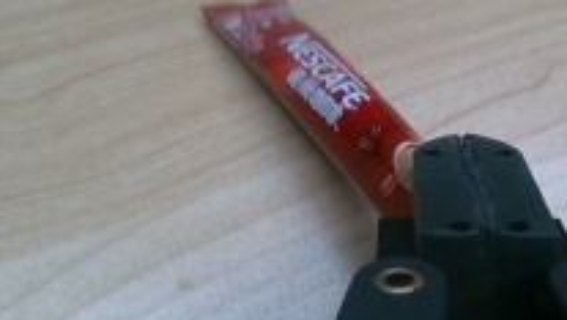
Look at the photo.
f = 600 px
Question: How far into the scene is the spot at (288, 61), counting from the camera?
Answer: about 15.8 centimeters

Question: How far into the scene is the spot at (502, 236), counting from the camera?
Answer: about 7.7 centimeters

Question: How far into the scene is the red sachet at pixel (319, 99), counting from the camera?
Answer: about 14.1 centimeters

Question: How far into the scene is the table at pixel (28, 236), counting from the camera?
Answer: about 14.5 centimeters

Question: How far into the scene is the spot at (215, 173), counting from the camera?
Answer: about 15.4 centimeters

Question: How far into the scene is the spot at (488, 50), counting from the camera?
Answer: about 18.1 centimeters

